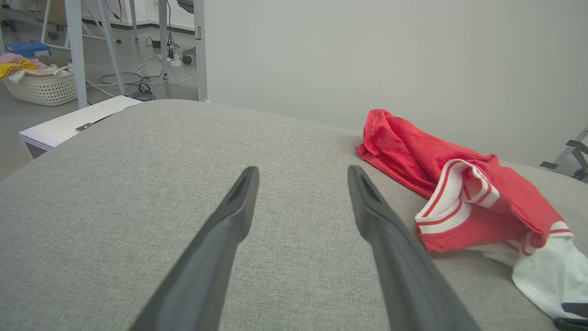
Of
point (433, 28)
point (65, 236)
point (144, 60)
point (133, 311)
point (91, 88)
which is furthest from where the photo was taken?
point (144, 60)

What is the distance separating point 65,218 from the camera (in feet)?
0.651

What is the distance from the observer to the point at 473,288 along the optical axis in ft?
0.674

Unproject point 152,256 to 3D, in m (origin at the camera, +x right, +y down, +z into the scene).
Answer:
(-0.118, 0.083, 0.184)

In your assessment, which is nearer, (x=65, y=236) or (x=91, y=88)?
(x=65, y=236)

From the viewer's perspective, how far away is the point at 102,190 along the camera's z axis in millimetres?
230

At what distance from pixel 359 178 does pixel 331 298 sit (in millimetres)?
138

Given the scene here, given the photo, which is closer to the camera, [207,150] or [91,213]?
[91,213]

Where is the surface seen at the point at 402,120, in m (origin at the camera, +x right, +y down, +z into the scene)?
(0.167, -0.057, 0.343)

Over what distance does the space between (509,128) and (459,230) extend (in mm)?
674

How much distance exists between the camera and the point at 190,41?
243.6 centimetres

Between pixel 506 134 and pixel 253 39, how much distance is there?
0.800 m

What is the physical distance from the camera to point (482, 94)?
1.994 feet

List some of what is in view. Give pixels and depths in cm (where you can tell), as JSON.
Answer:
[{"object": "garment", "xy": [459, 197], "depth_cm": 22.7}, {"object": "laundry basket", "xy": [41, 84]}]

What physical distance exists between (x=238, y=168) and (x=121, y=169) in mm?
134

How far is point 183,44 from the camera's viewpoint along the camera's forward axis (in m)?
2.274

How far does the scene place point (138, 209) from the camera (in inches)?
8.55

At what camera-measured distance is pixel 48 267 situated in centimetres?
16.4
